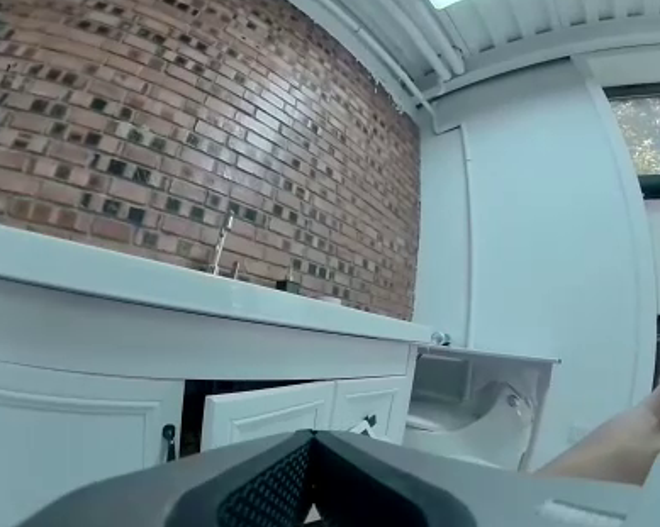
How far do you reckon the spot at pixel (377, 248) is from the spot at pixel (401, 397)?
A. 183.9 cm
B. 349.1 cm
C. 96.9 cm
C.

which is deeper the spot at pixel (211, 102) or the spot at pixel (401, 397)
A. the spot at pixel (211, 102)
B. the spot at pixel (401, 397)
A.

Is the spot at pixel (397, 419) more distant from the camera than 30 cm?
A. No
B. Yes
B.

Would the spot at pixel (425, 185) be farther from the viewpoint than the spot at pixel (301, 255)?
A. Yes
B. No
A.

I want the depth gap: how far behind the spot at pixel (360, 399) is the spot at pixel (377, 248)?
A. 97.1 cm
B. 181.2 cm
A.

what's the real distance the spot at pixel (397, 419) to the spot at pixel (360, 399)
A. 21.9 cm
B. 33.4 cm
A.

